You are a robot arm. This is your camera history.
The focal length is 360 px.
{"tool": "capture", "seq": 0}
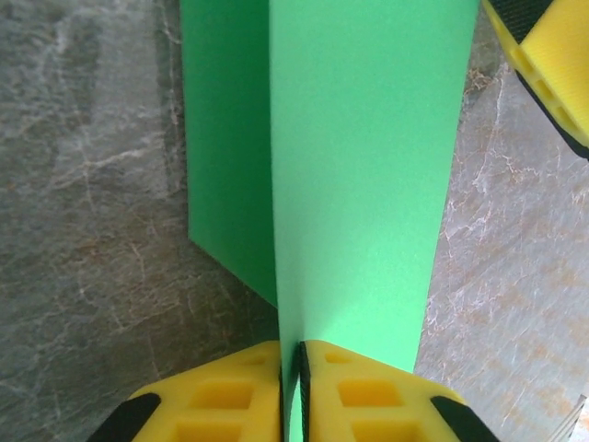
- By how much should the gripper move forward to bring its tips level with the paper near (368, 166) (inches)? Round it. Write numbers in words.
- One inch.
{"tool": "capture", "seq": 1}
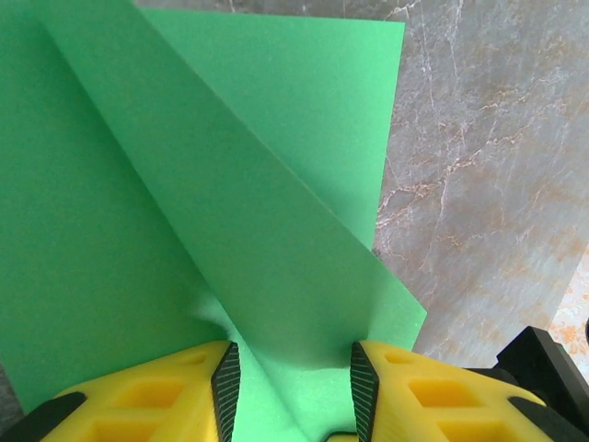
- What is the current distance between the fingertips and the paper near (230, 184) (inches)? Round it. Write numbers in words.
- Two inches.
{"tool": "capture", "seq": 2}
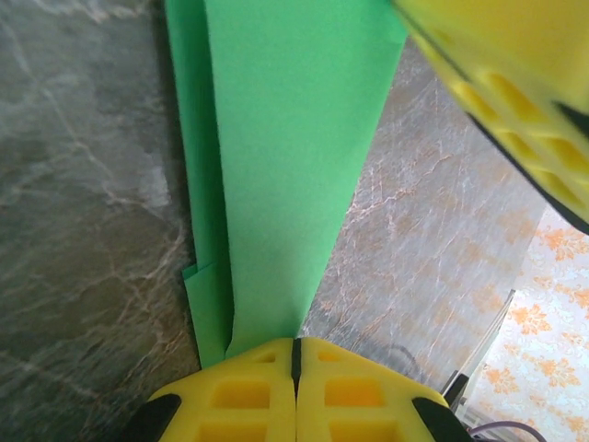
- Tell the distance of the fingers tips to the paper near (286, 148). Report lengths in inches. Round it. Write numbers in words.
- Two inches.
